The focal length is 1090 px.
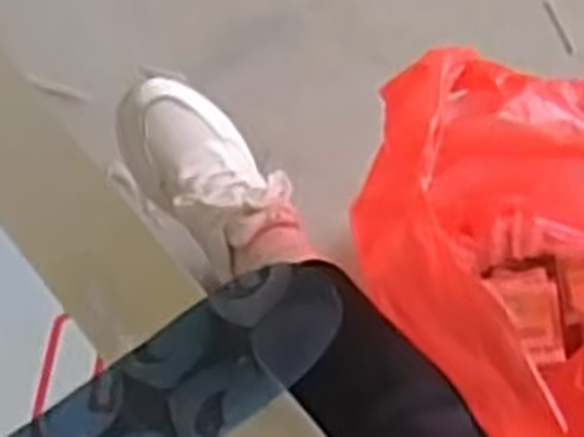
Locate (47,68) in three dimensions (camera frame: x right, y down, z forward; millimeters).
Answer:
(-242, -148, 1130)

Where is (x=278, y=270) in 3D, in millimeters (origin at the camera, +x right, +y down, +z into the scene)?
(-6, 25, 528)

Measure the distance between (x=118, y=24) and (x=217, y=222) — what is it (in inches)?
13.22

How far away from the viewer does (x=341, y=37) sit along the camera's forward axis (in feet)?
4.00

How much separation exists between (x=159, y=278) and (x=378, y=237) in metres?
0.31

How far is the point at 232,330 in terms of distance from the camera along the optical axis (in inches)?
20.47

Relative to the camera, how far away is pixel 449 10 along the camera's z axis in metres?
1.20

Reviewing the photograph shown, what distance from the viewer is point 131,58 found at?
1139 millimetres

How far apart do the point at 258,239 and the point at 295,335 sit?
0.38 meters

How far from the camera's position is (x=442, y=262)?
75.6 centimetres

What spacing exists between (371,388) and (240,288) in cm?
16.6

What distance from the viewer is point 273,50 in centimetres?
118.1

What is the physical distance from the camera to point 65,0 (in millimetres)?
1172

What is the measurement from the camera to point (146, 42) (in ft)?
3.77

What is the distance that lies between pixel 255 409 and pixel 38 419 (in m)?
0.10

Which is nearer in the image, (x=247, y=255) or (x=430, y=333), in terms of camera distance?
(x=430, y=333)

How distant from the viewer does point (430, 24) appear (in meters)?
1.20

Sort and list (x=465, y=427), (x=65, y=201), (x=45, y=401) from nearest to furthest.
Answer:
(x=45, y=401)
(x=65, y=201)
(x=465, y=427)

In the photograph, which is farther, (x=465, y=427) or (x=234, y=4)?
(x=234, y=4)

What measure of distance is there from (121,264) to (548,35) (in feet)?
2.44

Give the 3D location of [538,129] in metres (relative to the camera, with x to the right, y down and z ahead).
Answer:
(0.191, -0.069, 0.843)

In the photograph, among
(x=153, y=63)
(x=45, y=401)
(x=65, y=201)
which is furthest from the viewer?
(x=153, y=63)

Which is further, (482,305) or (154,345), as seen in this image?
(482,305)
